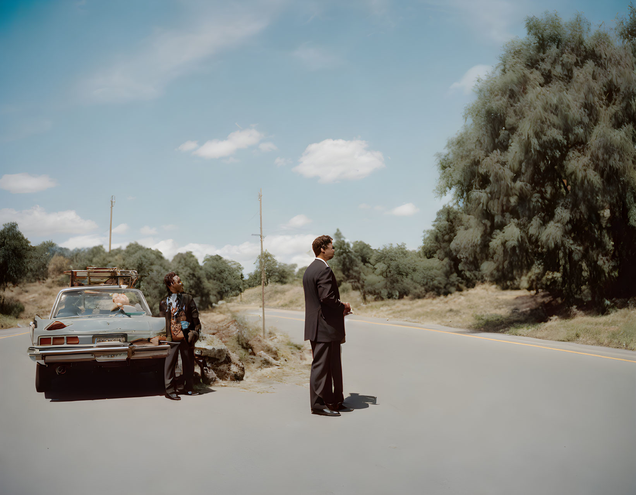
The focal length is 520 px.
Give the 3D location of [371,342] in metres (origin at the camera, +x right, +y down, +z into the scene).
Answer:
(1.55, 2.76, 15.09)

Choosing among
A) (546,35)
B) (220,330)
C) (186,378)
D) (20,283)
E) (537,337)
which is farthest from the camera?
(20,283)

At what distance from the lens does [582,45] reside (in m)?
19.8

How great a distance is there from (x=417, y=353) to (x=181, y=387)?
20.3ft

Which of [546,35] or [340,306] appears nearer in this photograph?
[340,306]

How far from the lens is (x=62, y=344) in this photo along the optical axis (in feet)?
24.2

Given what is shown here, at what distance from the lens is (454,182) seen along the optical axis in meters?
21.2

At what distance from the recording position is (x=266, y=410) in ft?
21.8

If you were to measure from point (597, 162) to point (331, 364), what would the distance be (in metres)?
14.9

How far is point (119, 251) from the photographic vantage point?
70312 millimetres

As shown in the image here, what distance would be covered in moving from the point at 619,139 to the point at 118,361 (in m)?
16.9

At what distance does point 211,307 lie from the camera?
29.4m

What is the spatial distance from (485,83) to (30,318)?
2963 cm

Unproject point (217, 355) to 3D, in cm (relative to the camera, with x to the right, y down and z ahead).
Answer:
(-173, 186, 897)

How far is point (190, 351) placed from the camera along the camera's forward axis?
25.6 ft

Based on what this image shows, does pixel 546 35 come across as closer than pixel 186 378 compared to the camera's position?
No

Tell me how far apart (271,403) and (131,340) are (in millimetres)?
2334

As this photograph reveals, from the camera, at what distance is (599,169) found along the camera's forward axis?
1769cm

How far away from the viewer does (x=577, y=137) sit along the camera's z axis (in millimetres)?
18297

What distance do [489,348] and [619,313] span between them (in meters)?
7.78

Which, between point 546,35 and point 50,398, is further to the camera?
point 546,35

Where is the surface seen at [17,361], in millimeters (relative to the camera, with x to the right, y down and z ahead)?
(-6647, 2519, 11523)

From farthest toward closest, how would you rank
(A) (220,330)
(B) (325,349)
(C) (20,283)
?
(C) (20,283) > (A) (220,330) > (B) (325,349)
